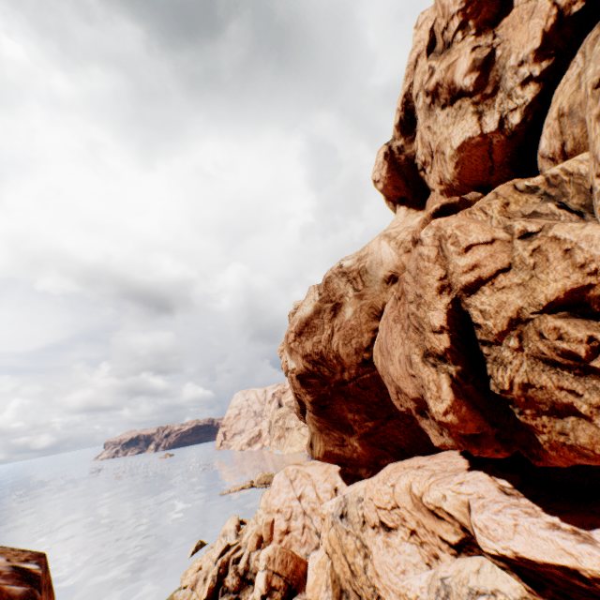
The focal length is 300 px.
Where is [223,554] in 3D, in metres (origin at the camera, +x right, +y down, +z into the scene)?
(-7.44, 24.79, 29.22)

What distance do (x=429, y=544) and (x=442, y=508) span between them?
9.87 ft

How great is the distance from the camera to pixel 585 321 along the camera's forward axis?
663cm

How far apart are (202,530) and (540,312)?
197ft

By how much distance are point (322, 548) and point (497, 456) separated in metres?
22.2

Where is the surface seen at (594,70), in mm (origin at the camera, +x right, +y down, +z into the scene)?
(7118, -5533, 7242)

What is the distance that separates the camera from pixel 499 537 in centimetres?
1016

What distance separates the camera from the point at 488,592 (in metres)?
11.3

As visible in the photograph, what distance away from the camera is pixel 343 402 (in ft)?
71.2

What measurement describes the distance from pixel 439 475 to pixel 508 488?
12.1 ft

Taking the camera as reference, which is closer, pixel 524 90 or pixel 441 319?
pixel 441 319

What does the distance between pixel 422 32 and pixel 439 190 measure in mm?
8381

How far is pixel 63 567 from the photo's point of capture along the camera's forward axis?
144 feet

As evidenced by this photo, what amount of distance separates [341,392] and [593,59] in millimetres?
19280

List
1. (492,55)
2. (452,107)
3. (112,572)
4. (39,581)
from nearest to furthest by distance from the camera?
1. (39,581)
2. (492,55)
3. (452,107)
4. (112,572)

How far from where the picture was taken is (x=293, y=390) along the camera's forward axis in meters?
24.7

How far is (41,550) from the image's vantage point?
52344mm

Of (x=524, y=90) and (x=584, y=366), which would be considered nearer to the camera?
(x=584, y=366)

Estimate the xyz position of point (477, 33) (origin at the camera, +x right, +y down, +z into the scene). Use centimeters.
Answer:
(667, -1002, 1127)

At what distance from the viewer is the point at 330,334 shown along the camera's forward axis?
20.9 metres

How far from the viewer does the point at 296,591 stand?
23.5 m

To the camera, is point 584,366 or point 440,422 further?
point 440,422

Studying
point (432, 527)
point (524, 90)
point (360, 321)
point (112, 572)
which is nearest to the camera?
point (524, 90)
